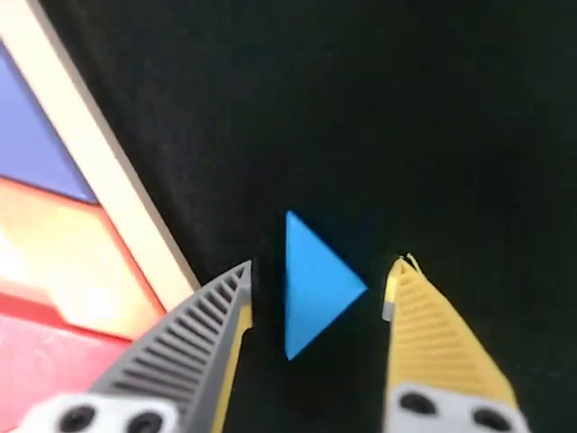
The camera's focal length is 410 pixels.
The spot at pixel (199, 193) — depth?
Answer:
11.9 cm
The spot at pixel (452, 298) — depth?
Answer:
13.5 cm
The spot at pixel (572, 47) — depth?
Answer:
12.0 cm
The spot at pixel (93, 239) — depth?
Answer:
11.7 cm
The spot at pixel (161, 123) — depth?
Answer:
11.4 cm
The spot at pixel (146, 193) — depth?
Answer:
11.8 cm
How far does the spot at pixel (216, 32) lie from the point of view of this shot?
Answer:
11.0 cm
